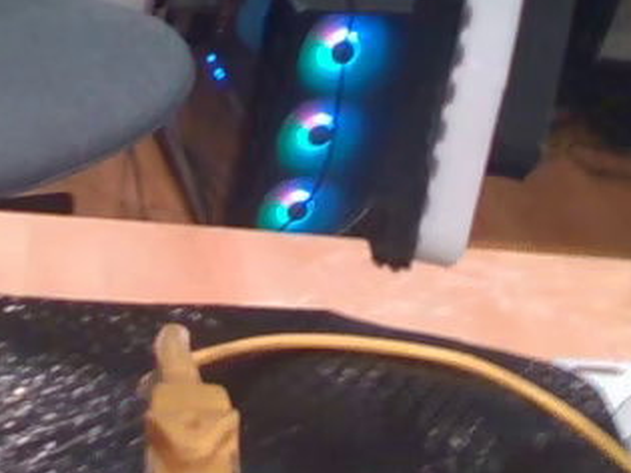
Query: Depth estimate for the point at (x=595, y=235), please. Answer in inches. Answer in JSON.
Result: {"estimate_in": 98.7}
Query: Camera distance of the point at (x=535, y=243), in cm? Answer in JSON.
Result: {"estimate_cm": 243.3}
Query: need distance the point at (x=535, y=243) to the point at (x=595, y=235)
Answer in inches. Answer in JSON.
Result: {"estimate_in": 5.9}
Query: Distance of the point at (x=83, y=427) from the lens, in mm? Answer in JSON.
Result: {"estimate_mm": 520}
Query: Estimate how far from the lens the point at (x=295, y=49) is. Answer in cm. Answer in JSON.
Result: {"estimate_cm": 168.5}
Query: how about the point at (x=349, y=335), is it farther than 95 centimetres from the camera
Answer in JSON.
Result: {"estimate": false}
